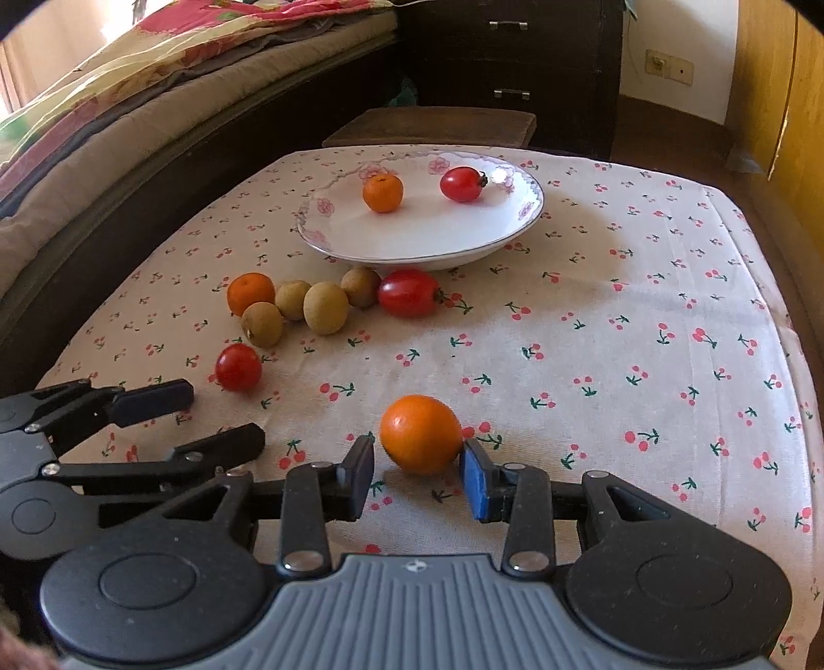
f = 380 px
Query: On the horizontal interval spanning the centers of the larger orange at pixel [422, 436] and the red tomato at pixel [238, 368], which end, left or right, is the red tomato at pixel [238, 368] at?
Result: left
Query: Before grasping, the arm should get the red tomato at pixel [238, 368] into the image centre. Should the camera yaw right or left?
Result: left
